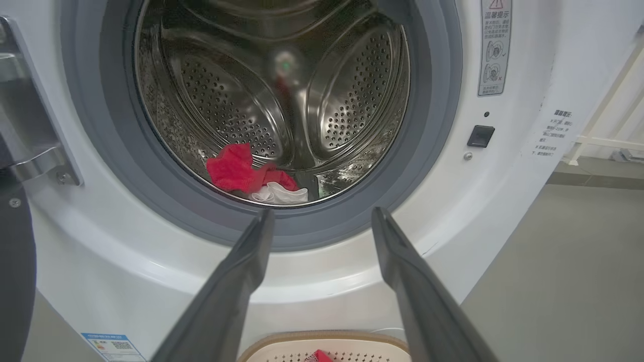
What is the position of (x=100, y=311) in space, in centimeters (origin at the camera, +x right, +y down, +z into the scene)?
(-30.5, 18.6, 32.2)

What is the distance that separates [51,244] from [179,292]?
0.482ft

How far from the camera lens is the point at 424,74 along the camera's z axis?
0.717 ft

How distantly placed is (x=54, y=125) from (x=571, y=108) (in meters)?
0.46

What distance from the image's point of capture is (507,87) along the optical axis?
22.1cm

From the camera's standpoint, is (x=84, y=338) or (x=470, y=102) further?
(x=84, y=338)

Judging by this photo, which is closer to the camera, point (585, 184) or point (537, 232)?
point (537, 232)

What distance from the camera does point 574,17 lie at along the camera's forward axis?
175 millimetres

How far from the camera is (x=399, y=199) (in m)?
0.28

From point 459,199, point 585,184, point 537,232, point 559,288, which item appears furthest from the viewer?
point 585,184

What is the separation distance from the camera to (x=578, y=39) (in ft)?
0.60

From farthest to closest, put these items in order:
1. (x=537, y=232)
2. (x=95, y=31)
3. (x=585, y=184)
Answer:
(x=585, y=184)
(x=537, y=232)
(x=95, y=31)

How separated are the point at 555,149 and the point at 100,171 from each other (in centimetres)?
45.2

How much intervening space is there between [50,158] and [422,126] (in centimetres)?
34.1

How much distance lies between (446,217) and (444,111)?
0.14 meters

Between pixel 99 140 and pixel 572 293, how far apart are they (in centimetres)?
106.0

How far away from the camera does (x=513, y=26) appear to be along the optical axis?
0.19 meters

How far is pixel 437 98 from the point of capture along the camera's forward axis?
21.8 centimetres

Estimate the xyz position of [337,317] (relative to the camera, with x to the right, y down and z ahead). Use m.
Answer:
(0.025, 0.218, 0.379)

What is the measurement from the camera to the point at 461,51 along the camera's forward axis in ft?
0.65

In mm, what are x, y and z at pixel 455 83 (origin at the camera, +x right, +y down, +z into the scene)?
(119, -83, 213)

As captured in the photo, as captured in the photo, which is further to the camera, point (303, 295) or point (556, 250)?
point (556, 250)

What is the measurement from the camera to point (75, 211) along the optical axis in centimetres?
24.4
